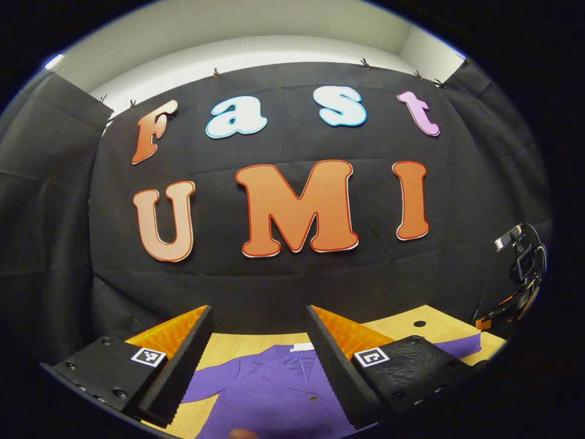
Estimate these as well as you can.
Prompt: Could you estimate how far the point at (184, 241) is from the camera? (Unit: m) Reply in plain English.
Response: 0.625m from the camera.

Prompt: The point at (383, 326) is less than 1m from camera, true?
Response: yes

Prompt: From the camera, how far is the point at (337, 167)? (Unit: m) Reply in plain English.
Response: Roughly 0.618m from the viewpoint.

Prompt: Say the depth of the point at (211, 188). (Unit: m) Reply in plain English.
Response: Roughly 0.625m.

Prompt: Give me the range from the camera to the point at (395, 155). (Unit: m) Reply in plain English.
Response: Roughly 0.635m from the viewpoint.

Prompt: Distance, the point at (310, 164) to the point at (337, 167)? (Unit: m) Reply in plain English.
Response: About 0.090m apart.

Prompt: So how far away from us is the point at (310, 164) in this picture? (Unit: m) Reply in plain English.
Response: I'd estimate 0.624m.

Prompt: Where along the depth axis is the point at (208, 125), counting from the camera? (Unit: m) Reply in plain English.
Response: 0.644m or so.

